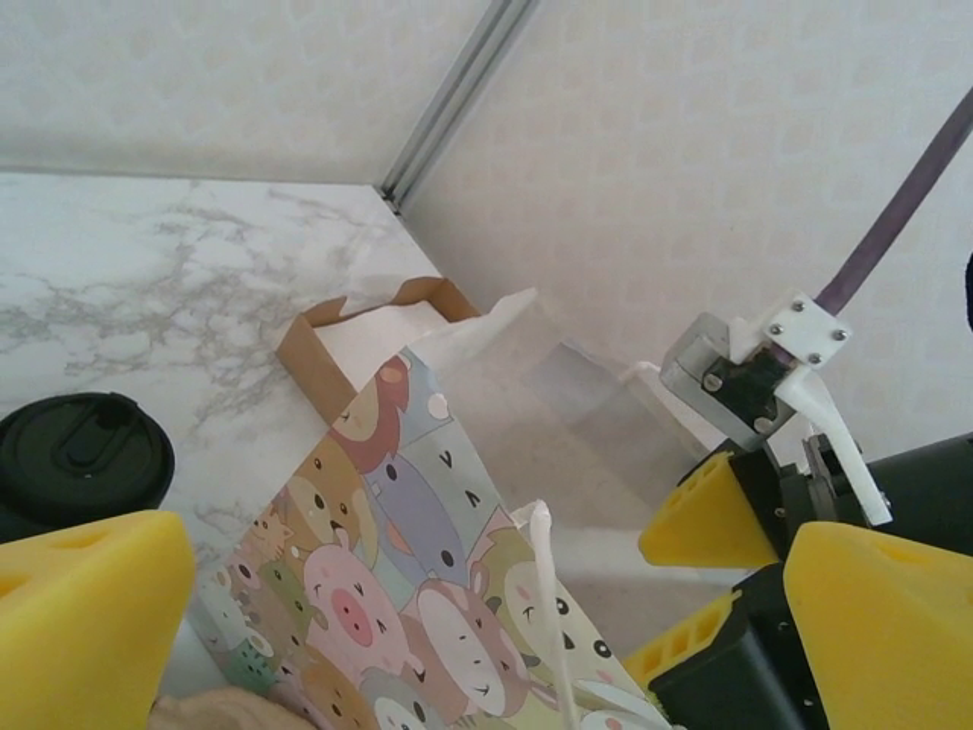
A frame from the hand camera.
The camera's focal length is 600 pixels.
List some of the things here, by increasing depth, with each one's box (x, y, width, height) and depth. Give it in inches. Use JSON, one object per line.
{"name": "cartoon animal gift bag", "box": [195, 350, 463, 380], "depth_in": 9.1}
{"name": "black cup lid", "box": [0, 392, 175, 136], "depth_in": 12.0}
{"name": "brown cardboard box", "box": [277, 277, 202, 147], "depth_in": 19.8}

